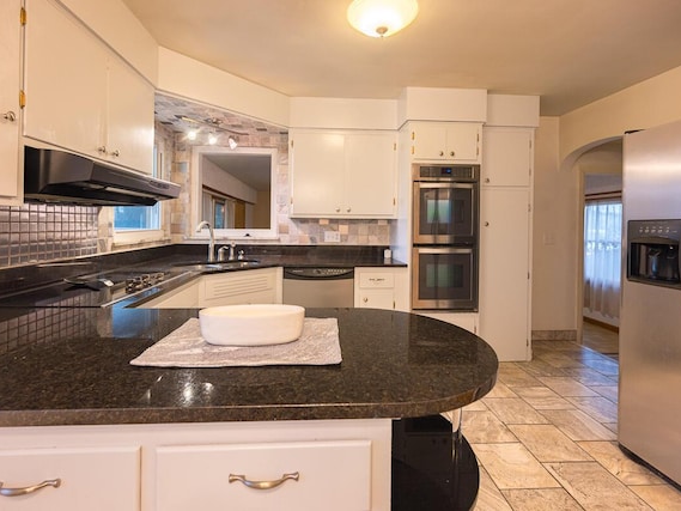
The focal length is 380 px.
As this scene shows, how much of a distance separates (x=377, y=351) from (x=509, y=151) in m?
3.17

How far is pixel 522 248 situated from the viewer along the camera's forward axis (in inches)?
141

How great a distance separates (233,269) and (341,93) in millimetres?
1870

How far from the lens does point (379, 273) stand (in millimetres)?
3403

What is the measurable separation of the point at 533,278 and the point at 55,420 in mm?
4406

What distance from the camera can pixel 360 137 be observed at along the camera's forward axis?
3.64 metres

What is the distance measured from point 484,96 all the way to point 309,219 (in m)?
1.95

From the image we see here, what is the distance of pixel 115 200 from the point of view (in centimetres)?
209

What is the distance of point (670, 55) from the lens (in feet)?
9.00

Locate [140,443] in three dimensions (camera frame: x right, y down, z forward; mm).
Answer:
(-342, 321, 634)

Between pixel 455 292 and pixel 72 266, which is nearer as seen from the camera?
pixel 72 266

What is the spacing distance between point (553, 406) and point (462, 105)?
2.47 metres

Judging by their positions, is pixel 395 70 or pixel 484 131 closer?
pixel 395 70

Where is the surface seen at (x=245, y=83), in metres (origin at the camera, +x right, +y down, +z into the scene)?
(-0.79, -1.43, 3.12)

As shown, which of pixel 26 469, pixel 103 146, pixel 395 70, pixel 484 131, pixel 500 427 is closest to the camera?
pixel 26 469

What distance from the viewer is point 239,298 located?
3.04 meters

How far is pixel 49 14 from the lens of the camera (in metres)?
1.49

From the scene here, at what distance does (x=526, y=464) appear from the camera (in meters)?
2.03

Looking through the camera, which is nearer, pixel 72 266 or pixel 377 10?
pixel 377 10

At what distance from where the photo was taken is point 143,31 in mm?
2294

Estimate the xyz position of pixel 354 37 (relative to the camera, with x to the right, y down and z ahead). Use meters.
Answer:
(0.09, -1.40, 2.44)

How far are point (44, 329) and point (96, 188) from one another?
801mm

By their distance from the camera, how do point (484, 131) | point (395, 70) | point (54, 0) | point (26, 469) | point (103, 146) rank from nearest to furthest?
point (26, 469)
point (54, 0)
point (103, 146)
point (395, 70)
point (484, 131)
